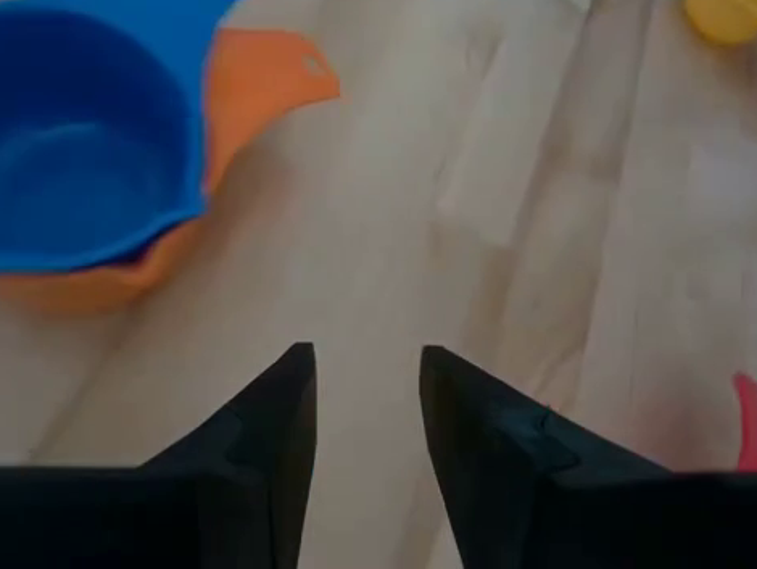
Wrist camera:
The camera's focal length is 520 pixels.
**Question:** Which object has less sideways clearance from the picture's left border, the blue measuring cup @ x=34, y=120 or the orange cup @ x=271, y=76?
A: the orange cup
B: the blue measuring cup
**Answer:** B: the blue measuring cup

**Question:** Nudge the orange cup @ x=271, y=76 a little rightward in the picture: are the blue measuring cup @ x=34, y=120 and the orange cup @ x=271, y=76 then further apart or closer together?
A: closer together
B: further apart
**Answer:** B: further apart

